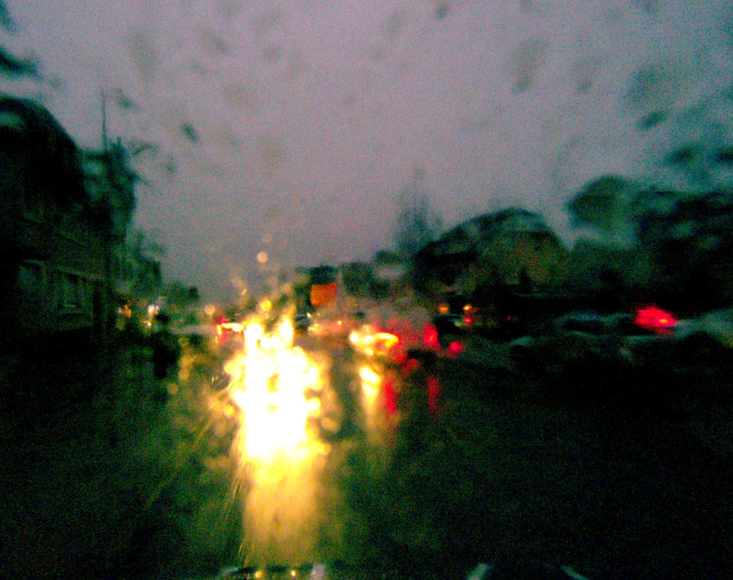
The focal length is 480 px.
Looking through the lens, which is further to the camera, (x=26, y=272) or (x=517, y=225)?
(x=517, y=225)

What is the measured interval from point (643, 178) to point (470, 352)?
417 inches

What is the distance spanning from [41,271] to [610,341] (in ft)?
55.5

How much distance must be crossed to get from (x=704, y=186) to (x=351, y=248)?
30.4 metres

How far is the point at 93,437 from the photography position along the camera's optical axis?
249 inches

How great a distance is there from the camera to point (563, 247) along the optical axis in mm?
49945

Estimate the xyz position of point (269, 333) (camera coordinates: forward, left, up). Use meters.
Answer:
(20.51, 4.23, -1.91)

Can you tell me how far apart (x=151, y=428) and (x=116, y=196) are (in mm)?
3453

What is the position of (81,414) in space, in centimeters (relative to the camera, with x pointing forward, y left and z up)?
(767, 486, -211)

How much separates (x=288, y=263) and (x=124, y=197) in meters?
32.5

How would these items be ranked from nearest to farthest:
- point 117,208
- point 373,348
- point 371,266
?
point 117,208, point 373,348, point 371,266

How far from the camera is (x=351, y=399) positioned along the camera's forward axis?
935cm

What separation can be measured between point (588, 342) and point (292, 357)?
476 inches

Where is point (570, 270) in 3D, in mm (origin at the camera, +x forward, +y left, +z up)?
(50224, -19902, 1788)

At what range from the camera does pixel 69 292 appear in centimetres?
1892

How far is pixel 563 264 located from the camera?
49.9 meters

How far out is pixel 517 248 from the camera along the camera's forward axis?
48.0 m

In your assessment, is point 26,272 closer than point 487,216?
Yes

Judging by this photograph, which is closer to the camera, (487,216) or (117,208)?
(117,208)

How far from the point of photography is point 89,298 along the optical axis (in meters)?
21.0

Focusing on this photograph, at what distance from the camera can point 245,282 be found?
7257 centimetres

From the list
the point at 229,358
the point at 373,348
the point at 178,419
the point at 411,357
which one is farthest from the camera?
the point at 229,358

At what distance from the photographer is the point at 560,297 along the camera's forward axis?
44342 millimetres
